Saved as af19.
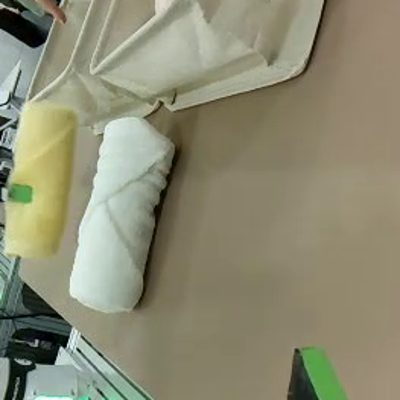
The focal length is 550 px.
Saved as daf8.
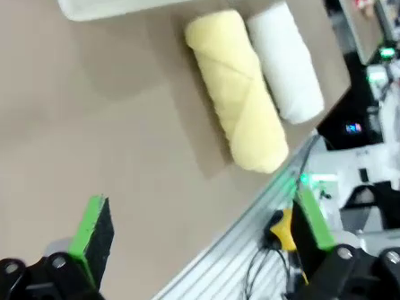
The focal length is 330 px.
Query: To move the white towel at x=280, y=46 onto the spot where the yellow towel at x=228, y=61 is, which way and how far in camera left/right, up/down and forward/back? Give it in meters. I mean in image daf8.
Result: Left by 0.101 m, down by 0.045 m and back by 0.123 m
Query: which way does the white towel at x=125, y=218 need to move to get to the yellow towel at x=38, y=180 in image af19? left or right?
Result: Left
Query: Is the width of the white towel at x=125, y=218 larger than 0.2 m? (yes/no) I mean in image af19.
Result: No
